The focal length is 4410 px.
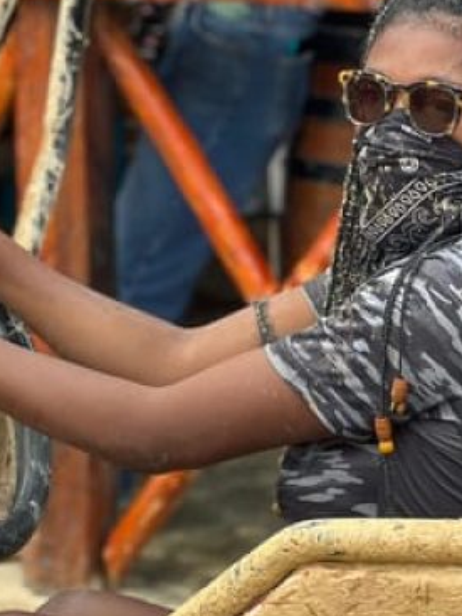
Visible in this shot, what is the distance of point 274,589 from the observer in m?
3.95

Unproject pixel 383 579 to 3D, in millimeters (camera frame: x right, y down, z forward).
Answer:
(135, 240, 3920)

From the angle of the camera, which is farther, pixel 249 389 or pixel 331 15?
pixel 331 15

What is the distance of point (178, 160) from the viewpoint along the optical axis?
32.2 ft

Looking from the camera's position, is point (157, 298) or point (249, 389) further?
point (157, 298)

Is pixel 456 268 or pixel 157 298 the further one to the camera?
pixel 157 298

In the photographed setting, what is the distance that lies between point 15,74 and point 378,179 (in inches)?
195

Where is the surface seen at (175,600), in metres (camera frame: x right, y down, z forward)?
(-0.13, 0.66, 9.96)

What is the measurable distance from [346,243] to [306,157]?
20.8ft

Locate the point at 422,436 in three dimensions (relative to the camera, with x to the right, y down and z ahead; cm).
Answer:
(20, 13, 463)

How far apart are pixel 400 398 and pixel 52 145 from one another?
1572 mm

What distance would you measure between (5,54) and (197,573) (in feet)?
4.57

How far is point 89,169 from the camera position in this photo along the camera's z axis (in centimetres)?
980

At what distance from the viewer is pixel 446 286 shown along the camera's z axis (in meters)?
4.59

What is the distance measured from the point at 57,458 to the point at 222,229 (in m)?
0.67

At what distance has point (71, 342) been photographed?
18.1ft

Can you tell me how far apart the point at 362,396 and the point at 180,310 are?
21.6 ft

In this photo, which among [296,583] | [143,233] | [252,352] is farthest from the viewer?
[143,233]

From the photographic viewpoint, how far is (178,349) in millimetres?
5611

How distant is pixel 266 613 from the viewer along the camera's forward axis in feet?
12.9

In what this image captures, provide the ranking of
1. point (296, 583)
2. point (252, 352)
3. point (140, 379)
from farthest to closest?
1. point (140, 379)
2. point (252, 352)
3. point (296, 583)

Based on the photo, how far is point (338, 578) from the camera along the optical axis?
12.9 feet

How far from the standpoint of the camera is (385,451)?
15.1 ft
